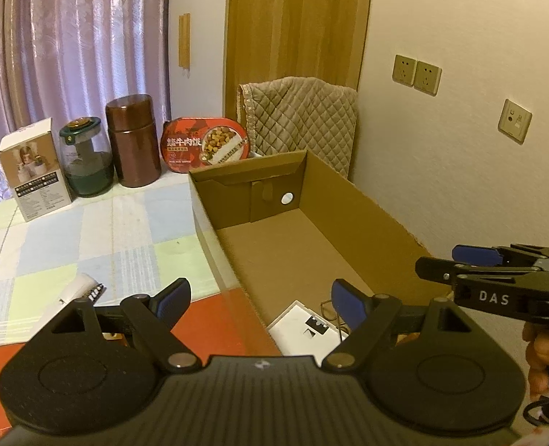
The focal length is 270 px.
### Tell me the distance between the camera and the white carton at (33,171).
The distance from the camera to the white carton at (33,171) is 0.387 metres.

### Identify the one closer to the camera: the white flat box at (305,331) or the red meal tub at (205,144).
Of the white flat box at (305,331) and the red meal tub at (205,144), nearest the camera position is the white flat box.

### Report the depth value at the brown canister at (133,142).
The brown canister at (133,142) has a depth from the camera of 0.505 metres.

### From the camera's viewpoint, is the spot at (149,172) closer in than the open cardboard box at (360,200)?
no

### Along the viewing direction, how far away is the checked tablecloth at (87,240)?
As far as I can tell, the checked tablecloth at (87,240) is 0.423 metres from the camera.

### What's the range from the camera to the green-lidded jar at (86,160)?
The green-lidded jar at (86,160) lies at roughly 0.467 metres from the camera.

### Compare the depth of the spot at (248,282) and the spot at (223,78); which is closer to the camera?
Comparing the spot at (248,282) and the spot at (223,78), the smaller distance from the camera belongs to the spot at (248,282).

### Tell me the distance between the white flat box at (305,331) and the red meal tub at (205,144).
A straight line from the white flat box at (305,331) to the red meal tub at (205,144) would be 0.461 metres long.

